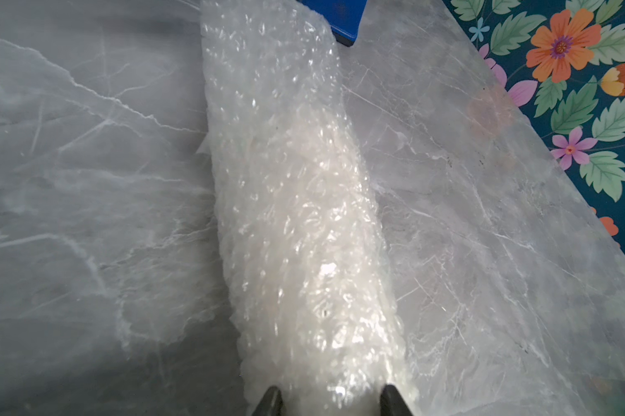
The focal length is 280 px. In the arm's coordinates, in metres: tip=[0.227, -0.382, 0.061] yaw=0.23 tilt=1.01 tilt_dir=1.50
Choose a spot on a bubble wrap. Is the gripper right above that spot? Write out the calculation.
Bubble wrap: at (317, 322)
Going straight down, the gripper lands at: (337, 399)
Error right in the image ≈ -0.014 m
Error up in the image ≈ 0.021 m
Image right, in the arm's axes = (cos(yaw), sin(yaw)) = (cos(0.23), sin(0.23)) = (0.974, 0.228)
Image up, in the arm's axes = (-sin(yaw), cos(yaw)) = (-0.228, 0.974)
Move = error right * image right + error up * image up = -0.014 * (0.974, 0.228) + 0.021 * (-0.228, 0.974) = (-0.018, 0.017) m
New position = tip + move = (0.227, -0.382) + (-0.018, 0.017) = (0.209, -0.365) m
Length of the move = sqrt((-0.018)^2 + 0.017^2) = 0.025 m
Lined up (within 0.02 m)? 0.025 >= 0.02, so no
